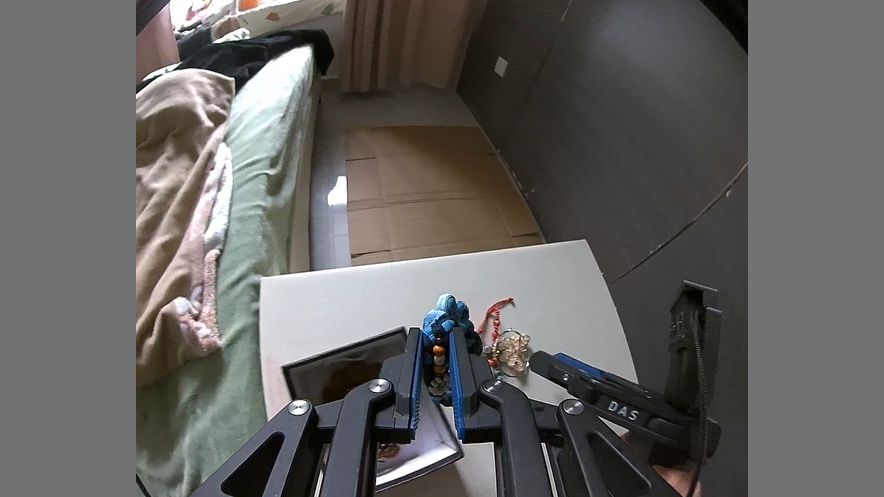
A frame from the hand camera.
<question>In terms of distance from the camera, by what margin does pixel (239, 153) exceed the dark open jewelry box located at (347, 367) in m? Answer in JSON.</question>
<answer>{"result_m": 0.144}</answer>
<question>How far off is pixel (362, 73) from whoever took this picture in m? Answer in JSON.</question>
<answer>{"result_m": 1.103}</answer>
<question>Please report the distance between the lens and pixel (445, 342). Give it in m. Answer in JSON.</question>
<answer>{"result_m": 0.120}</answer>
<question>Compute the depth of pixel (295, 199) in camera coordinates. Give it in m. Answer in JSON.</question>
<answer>{"result_m": 0.507}</answer>
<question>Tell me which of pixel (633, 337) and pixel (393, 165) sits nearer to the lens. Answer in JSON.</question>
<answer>{"result": "pixel (633, 337)"}</answer>
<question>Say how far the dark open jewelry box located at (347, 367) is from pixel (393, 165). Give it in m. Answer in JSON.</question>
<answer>{"result_m": 0.923}</answer>
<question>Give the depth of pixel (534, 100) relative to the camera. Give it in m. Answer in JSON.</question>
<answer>{"result_m": 0.857}</answer>
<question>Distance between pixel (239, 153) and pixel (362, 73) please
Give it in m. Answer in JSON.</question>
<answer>{"result_m": 1.076}</answer>
